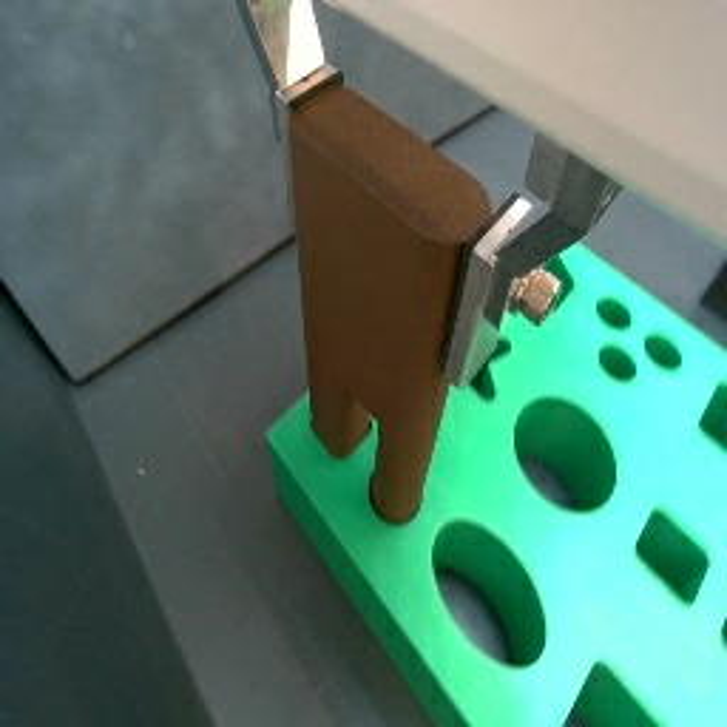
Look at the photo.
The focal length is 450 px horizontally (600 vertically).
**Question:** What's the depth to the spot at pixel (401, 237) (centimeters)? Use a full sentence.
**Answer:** Along the camera's viewing axis, the spot at pixel (401, 237) is 11.9 cm out.

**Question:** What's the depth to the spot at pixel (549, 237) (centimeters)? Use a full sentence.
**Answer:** Along the camera's viewing axis, the spot at pixel (549, 237) is 10.1 cm out.

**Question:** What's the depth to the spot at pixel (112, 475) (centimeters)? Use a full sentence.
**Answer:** Along the camera's viewing axis, the spot at pixel (112, 475) is 28.2 cm out.

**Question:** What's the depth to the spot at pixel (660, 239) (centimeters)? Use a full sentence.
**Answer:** Along the camera's viewing axis, the spot at pixel (660, 239) is 39.5 cm out.

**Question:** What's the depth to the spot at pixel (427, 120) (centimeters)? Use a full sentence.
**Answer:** Along the camera's viewing axis, the spot at pixel (427, 120) is 45.7 cm out.

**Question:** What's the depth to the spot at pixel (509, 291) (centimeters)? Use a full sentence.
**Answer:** Along the camera's viewing axis, the spot at pixel (509, 291) is 11.3 cm out.

